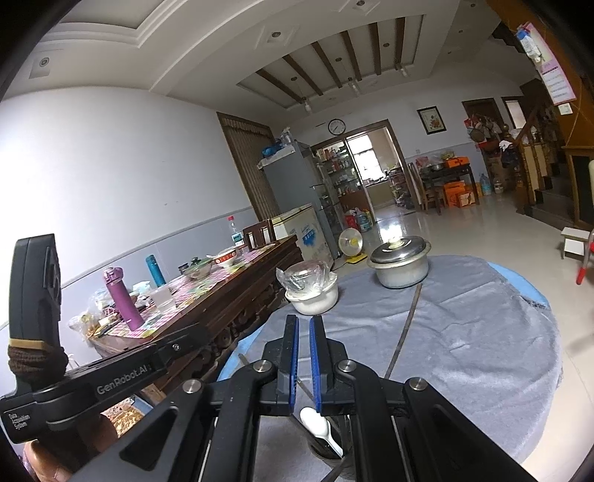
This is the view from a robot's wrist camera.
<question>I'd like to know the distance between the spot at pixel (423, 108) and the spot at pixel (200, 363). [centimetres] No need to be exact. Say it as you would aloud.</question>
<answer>Five hundred twenty-six centimetres.</answer>
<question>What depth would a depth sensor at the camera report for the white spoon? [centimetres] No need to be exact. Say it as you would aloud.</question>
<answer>Twenty-three centimetres.</answer>
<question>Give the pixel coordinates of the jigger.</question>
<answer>No jigger visible.</answer>
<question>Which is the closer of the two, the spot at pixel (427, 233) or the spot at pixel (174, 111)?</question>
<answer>The spot at pixel (174, 111).</answer>
